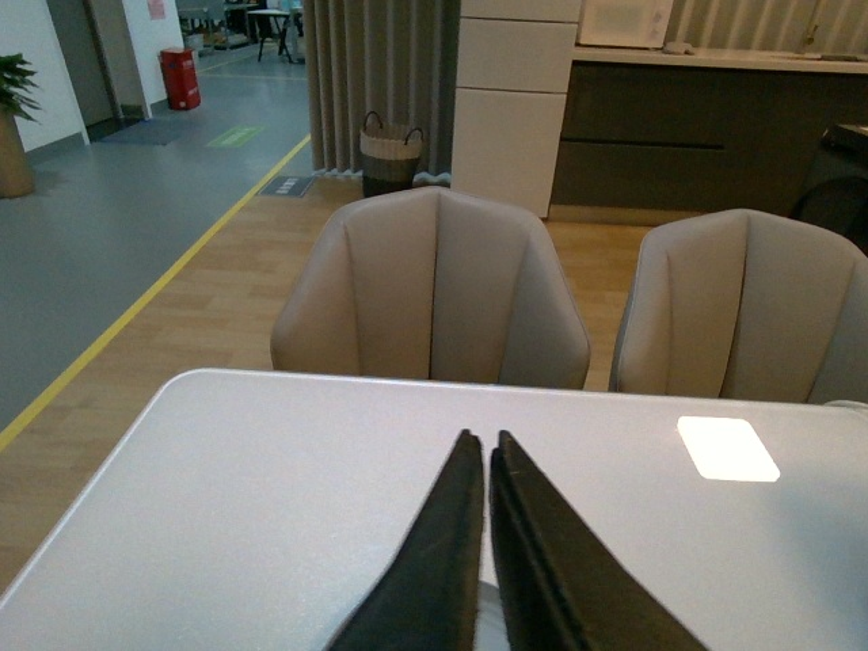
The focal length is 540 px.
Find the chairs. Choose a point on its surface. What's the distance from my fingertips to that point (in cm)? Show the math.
Where the fingertips would meet: at (480, 446), depth ≈ 10.2 cm
Chairs: at (433, 288), depth ≈ 86.5 cm
Forward = object depth - fingertip depth = 86.5 - 10.2 = 76.3 cm
Right of the fingertips ≈ -0.9 cm
Down from the fingertips ≈ -9.2 cm
Straight-line distance = √(forward² + right² + down²) = √(76.3² + (-0.9)² + (-9.2)²) = 76.9 cm
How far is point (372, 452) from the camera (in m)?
0.62
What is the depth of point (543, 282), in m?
0.80
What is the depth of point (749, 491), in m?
0.58
